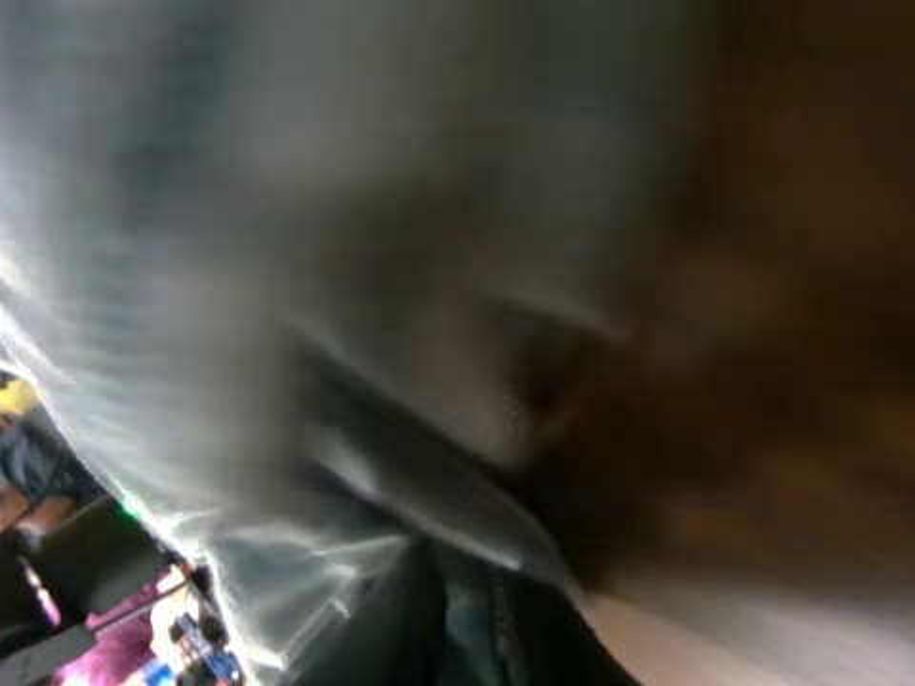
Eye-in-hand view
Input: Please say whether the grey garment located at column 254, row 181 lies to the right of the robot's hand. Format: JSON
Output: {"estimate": false}
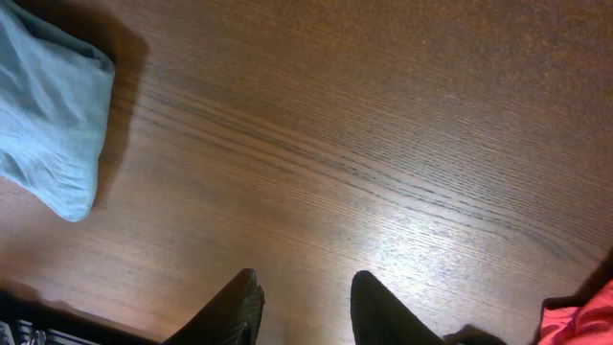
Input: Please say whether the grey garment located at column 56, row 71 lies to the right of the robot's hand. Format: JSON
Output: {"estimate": false}
